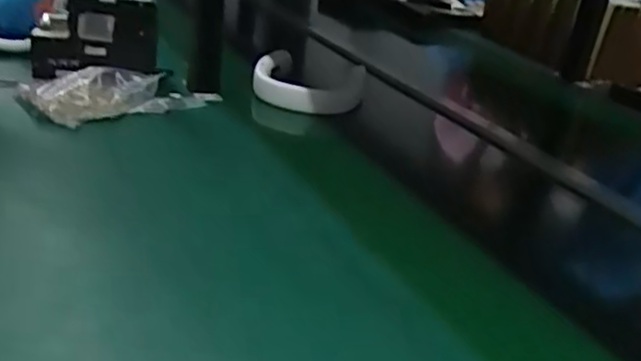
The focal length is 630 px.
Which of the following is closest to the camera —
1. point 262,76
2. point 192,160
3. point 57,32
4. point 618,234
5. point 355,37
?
point 192,160

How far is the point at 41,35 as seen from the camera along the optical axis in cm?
95.7

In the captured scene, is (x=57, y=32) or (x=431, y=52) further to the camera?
(x=431, y=52)

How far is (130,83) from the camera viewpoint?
0.920m

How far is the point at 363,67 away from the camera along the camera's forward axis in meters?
1.283

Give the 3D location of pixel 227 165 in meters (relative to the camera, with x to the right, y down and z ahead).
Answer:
(-0.116, -0.019, 0.797)

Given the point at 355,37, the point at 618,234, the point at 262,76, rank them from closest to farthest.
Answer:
1. the point at 262,76
2. the point at 618,234
3. the point at 355,37

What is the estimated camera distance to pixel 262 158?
783mm

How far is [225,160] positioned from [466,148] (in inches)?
61.42

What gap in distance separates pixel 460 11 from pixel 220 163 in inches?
56.71

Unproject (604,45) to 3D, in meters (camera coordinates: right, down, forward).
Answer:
(0.737, -0.350, 1.646)

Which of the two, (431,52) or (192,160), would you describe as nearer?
(192,160)

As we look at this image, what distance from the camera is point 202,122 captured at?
926mm

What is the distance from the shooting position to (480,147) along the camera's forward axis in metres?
2.238

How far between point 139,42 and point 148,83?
73 mm

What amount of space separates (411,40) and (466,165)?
66.4cm

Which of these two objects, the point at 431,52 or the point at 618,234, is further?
the point at 431,52

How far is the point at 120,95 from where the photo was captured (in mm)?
897

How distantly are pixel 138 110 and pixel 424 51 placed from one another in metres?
1.174

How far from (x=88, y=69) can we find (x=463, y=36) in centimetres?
117.9

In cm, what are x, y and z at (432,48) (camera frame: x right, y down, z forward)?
(33.1, -39.1, 187.7)

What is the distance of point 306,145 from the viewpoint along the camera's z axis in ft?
3.509

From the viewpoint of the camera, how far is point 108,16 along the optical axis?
0.927 metres
